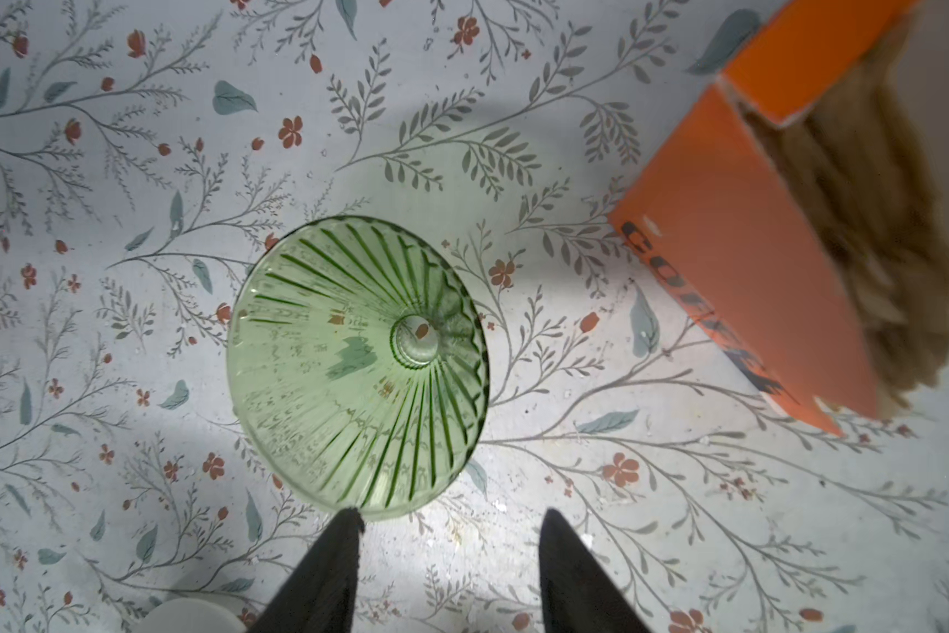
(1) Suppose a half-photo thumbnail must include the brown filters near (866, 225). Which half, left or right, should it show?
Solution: right
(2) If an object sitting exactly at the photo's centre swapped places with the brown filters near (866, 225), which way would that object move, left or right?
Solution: right
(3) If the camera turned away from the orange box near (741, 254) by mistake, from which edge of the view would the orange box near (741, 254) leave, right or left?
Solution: right
